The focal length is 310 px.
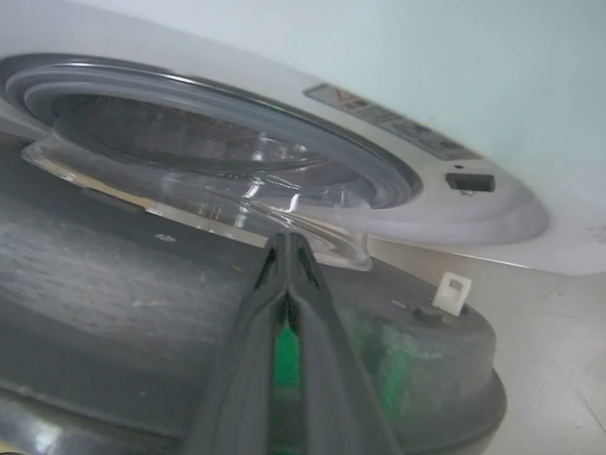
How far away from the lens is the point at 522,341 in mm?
527

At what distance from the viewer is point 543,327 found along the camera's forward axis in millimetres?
515

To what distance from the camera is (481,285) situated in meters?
0.57

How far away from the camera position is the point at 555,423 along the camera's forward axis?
0.49 m

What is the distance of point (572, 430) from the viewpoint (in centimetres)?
47.4

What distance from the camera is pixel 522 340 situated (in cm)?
52.7

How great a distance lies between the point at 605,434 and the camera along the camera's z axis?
45.3cm

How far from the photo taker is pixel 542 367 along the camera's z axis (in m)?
0.51

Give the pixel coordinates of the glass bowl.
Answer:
(231, 190)
